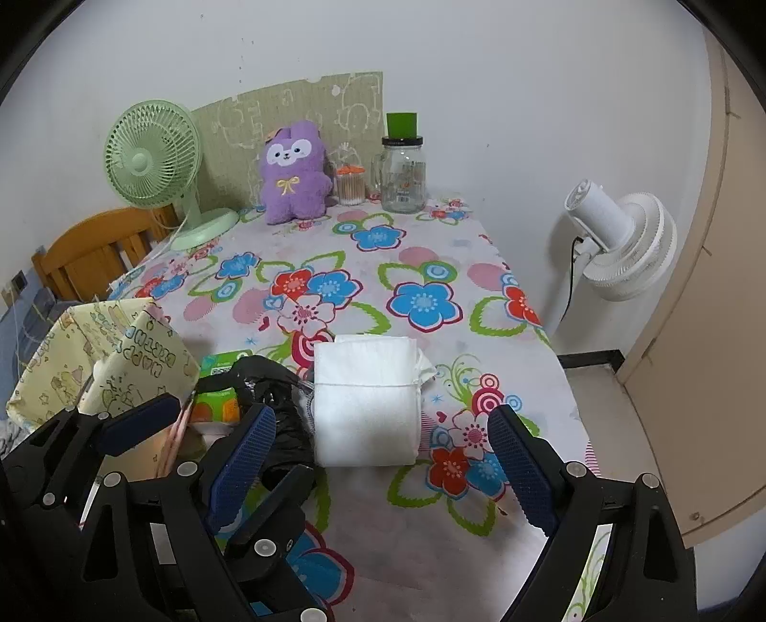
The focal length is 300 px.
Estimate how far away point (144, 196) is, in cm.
36.6
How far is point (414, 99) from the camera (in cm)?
46.6
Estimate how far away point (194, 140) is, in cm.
34.5
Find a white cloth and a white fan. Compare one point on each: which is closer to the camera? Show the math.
White cloth: pixel (368, 379), depth ≈ 18.4 cm
White fan: pixel (626, 251), depth ≈ 44.1 cm
Comparison: 18.4 < 44.1
Answer: white cloth
